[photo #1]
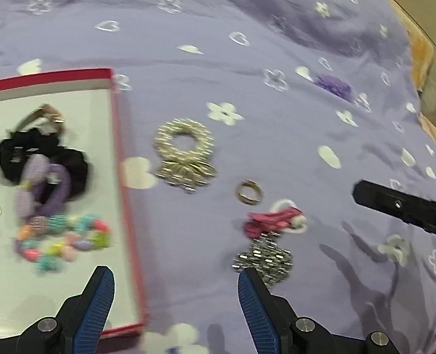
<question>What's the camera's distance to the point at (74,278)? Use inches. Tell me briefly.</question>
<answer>The depth is 5.8 inches.</answer>
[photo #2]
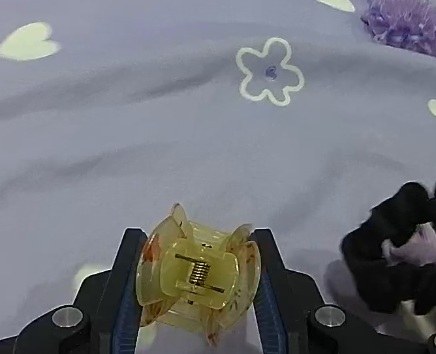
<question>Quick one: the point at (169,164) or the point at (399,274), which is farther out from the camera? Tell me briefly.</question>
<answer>My answer is the point at (169,164).</answer>
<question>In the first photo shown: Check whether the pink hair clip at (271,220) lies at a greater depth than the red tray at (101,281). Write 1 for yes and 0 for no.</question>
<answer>1</answer>
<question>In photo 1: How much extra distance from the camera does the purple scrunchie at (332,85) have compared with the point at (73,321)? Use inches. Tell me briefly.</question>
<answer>15.2 inches behind.</answer>
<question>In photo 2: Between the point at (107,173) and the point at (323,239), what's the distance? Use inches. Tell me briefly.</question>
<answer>Estimated: 4.2 inches.</answer>
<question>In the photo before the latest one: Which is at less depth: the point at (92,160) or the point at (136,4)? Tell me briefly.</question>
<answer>Looks like the point at (92,160).</answer>
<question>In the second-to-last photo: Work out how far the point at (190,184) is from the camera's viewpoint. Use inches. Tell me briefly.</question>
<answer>Roughly 9.1 inches from the viewpoint.</answer>
